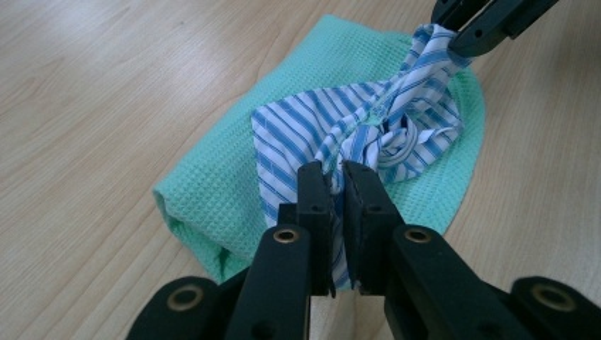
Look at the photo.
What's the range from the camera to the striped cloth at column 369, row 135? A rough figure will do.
Approximately 0.12 metres
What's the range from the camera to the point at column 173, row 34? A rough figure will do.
Approximately 0.24 metres
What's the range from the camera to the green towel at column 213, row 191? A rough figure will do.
Approximately 0.13 metres
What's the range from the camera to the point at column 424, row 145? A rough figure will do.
Approximately 0.16 metres
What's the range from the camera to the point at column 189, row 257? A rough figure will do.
Approximately 0.15 metres
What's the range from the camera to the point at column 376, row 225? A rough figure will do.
Approximately 0.07 metres
